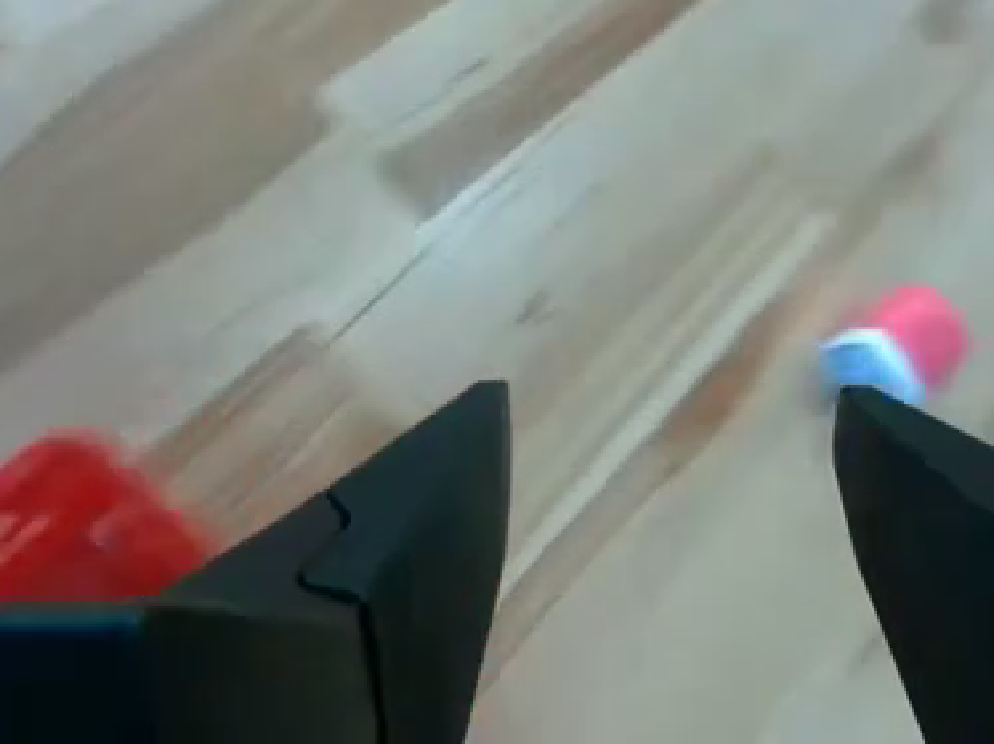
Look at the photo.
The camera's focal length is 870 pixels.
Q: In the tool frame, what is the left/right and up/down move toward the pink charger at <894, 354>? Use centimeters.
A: right: 8.2 and down: 5.8
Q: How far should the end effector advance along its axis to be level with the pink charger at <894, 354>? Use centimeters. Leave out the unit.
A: 14.3
